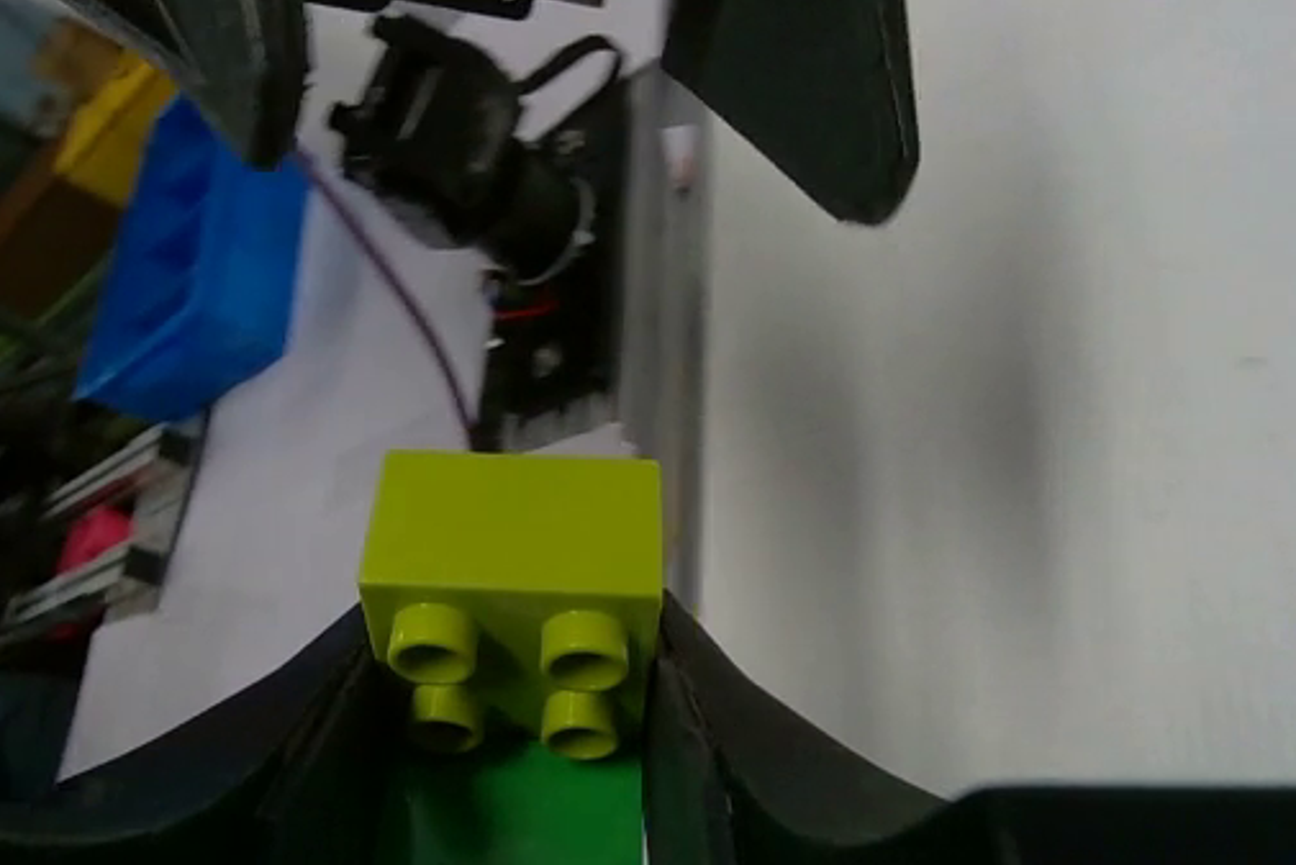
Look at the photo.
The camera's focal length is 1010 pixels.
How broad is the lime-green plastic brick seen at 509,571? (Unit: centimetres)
3 centimetres

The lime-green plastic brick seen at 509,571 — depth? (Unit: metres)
0.10 metres

